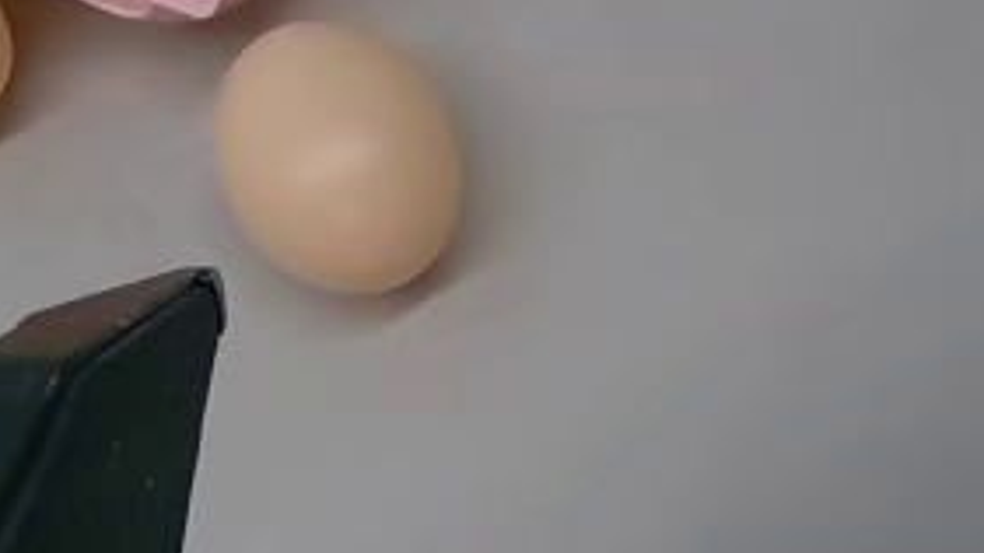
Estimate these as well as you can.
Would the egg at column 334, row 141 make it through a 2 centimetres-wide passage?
No.
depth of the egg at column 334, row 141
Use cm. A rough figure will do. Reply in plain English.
Maybe 21 centimetres.
